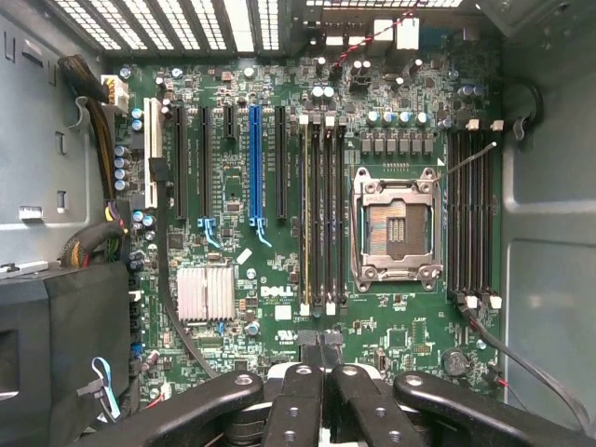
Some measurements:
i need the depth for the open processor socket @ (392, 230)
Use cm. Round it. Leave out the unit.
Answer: 31
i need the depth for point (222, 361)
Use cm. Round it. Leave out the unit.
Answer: 31
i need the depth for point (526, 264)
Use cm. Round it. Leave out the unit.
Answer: 29
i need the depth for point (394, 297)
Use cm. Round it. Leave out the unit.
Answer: 31
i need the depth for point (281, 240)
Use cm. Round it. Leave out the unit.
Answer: 31
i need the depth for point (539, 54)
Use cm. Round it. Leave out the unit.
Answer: 27
